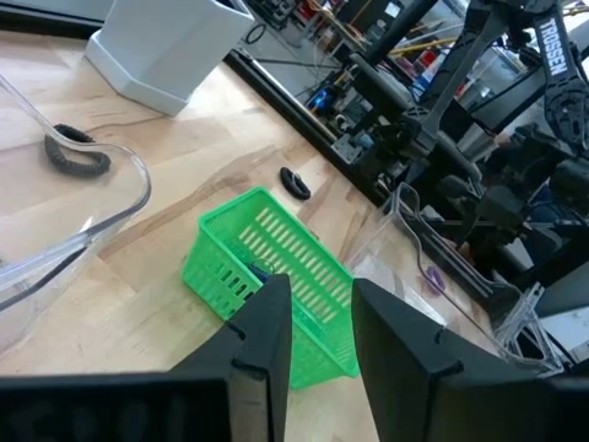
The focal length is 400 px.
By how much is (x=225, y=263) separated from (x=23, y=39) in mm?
286

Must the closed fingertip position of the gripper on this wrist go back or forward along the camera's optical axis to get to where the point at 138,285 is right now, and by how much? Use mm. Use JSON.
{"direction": "forward", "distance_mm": 157}

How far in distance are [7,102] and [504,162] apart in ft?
2.06

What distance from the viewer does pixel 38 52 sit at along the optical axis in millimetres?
356

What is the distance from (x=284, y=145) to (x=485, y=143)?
0.71 meters

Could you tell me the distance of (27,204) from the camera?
0.828 feet

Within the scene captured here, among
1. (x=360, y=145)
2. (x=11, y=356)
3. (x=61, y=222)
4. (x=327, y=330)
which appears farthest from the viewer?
(x=360, y=145)

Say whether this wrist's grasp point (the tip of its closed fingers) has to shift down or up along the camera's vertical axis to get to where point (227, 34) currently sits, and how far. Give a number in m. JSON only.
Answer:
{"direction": "up", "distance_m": 0.214}

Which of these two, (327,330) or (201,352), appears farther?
(327,330)

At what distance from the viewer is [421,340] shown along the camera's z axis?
0.231ft

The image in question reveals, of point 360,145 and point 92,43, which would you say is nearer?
point 92,43

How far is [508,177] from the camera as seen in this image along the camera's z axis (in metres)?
0.59

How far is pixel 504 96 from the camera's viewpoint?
1.07 metres

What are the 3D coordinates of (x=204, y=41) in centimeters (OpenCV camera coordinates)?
(-9.2, -18.3, 40.3)

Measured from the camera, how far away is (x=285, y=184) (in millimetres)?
548

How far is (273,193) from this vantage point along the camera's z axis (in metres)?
0.51

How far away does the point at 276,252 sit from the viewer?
378 millimetres

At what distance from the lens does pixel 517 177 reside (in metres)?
0.58

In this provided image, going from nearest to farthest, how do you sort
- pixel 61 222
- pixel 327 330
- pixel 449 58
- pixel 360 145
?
pixel 61 222, pixel 327 330, pixel 449 58, pixel 360 145

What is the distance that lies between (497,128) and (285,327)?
3.786 feet

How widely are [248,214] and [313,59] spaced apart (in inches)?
137.94

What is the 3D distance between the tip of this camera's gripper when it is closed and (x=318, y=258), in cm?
26.6

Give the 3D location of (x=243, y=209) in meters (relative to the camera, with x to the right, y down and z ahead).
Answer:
(-0.045, -0.010, 0.352)

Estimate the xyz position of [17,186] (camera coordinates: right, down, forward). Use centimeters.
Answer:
(-18.2, -2.3, 25.6)

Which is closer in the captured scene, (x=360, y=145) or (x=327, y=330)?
(x=327, y=330)

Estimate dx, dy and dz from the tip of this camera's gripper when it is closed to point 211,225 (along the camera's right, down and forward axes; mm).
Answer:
(-71, -17, 189)

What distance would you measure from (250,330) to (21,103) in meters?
0.32
